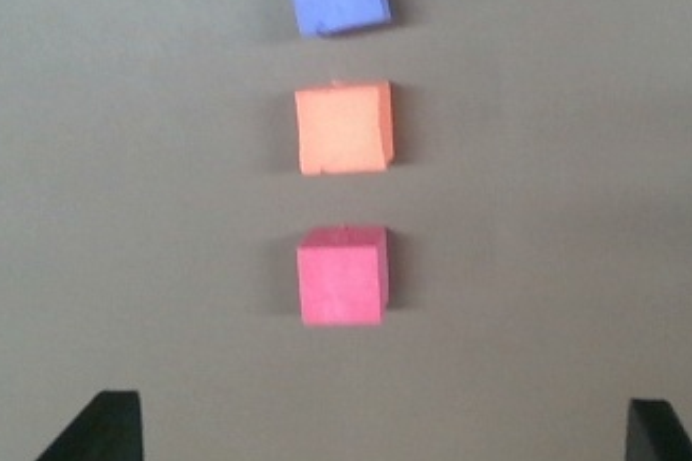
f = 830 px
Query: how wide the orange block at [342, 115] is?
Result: 6.6 centimetres
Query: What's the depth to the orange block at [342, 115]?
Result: 59.6 centimetres
